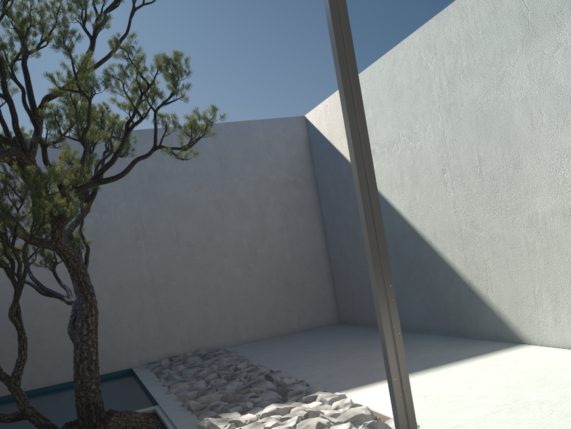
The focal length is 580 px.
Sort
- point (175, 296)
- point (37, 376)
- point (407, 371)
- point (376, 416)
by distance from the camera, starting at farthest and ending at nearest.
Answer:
point (175, 296) → point (37, 376) → point (376, 416) → point (407, 371)

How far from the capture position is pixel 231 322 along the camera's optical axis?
7.08 meters

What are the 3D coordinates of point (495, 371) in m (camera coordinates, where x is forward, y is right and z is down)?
(1.33, 0.49, 0.36)

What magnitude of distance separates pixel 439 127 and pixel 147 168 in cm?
597

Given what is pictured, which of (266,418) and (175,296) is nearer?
(266,418)

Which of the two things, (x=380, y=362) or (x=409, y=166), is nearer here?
(x=409, y=166)

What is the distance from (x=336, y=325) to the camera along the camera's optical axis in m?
7.36

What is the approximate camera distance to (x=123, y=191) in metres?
6.84

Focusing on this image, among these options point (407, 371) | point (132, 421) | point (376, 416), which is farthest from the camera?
point (132, 421)

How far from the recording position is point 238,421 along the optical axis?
11.5 ft

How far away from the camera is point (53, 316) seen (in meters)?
6.39

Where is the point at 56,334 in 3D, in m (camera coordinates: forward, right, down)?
(6.38, -2.56, 1.34)

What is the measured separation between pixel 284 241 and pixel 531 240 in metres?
6.08

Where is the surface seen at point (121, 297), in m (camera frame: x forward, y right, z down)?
(6.67, -1.90, 0.96)

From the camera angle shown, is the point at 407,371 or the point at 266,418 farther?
the point at 266,418

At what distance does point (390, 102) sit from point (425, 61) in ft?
0.46

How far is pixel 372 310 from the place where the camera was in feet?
21.9

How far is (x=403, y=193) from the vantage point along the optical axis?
1304 mm

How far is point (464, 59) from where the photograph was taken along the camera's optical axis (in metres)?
1.40

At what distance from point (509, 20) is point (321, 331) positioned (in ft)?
19.4

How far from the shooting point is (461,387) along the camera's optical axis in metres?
1.29

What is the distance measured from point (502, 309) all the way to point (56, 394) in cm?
569

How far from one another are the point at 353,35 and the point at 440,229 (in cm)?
47
